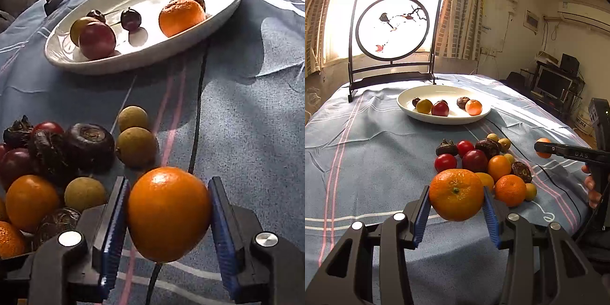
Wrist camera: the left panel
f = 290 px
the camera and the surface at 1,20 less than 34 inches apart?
No.
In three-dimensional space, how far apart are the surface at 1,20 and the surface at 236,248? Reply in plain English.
About 60.5 inches, straight-line.
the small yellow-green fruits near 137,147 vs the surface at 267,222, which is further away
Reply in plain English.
It's the small yellow-green fruits near 137,147.
